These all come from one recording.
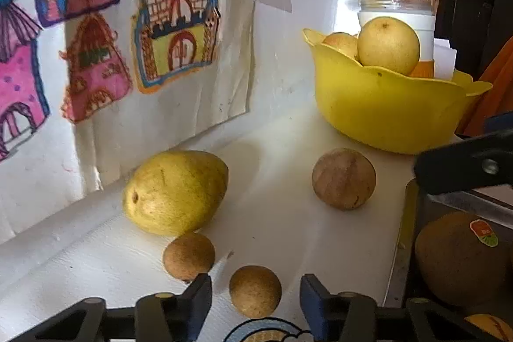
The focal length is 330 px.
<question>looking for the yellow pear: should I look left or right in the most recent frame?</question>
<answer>left</answer>
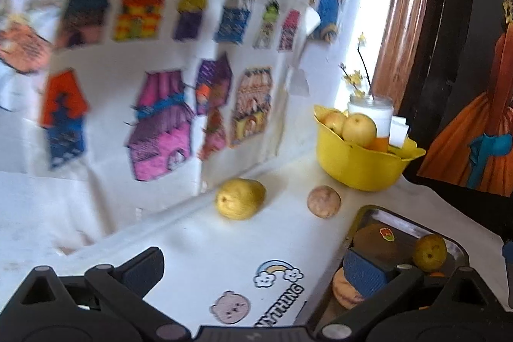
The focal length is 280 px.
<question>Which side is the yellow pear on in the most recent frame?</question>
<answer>right</answer>
